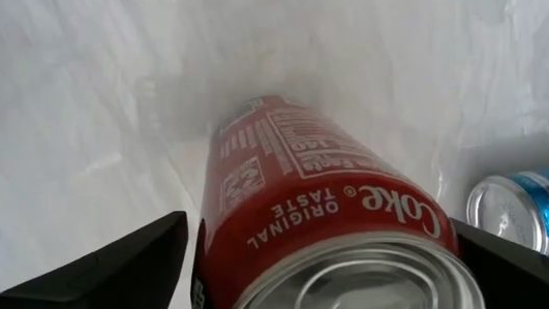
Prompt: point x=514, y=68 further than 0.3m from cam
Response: No.

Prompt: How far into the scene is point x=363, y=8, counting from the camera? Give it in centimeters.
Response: Around 16.4cm.

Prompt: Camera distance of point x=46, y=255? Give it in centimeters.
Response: Around 17.9cm.

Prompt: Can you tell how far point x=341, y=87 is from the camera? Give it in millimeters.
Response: Around 174mm.

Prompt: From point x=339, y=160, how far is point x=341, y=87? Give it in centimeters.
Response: Around 10.2cm.

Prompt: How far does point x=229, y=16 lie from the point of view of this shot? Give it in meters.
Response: Around 0.156m.

